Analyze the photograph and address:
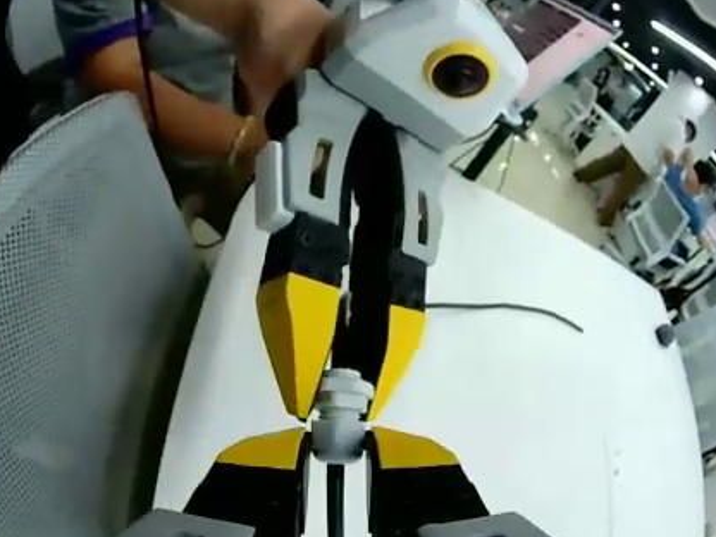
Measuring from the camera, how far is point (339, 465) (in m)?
0.116

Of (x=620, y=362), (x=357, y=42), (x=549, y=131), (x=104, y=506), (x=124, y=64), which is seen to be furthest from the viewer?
(x=549, y=131)

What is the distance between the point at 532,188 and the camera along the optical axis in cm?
261.8

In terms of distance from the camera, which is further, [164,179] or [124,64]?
[124,64]

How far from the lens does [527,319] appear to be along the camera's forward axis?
0.481m

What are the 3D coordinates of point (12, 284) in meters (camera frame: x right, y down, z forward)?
(-0.204, 0.013, 0.143)

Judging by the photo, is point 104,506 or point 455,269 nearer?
point 104,506

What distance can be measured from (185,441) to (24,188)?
210 mm

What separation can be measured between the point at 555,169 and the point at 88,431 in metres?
3.814

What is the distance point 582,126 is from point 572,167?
1.842ft

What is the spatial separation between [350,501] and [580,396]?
15.26 inches

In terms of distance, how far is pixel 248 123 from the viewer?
1.298 ft

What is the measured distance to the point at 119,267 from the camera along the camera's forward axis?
0.242 m

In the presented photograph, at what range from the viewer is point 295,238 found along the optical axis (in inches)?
4.69

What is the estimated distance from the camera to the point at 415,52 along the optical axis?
0.358 feet

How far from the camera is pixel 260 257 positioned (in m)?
0.352

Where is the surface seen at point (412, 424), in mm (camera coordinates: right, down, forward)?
(53, 147, 320)

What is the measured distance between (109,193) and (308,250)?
19.7 centimetres

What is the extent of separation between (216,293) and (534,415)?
0.392 meters

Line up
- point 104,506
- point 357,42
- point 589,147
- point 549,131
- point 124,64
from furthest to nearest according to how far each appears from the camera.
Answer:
point 549,131
point 589,147
point 124,64
point 104,506
point 357,42

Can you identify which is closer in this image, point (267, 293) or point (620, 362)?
point (267, 293)

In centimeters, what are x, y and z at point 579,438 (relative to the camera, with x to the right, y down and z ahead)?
(31.3, 23.7, 40.0)

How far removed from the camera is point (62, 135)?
16.1 centimetres
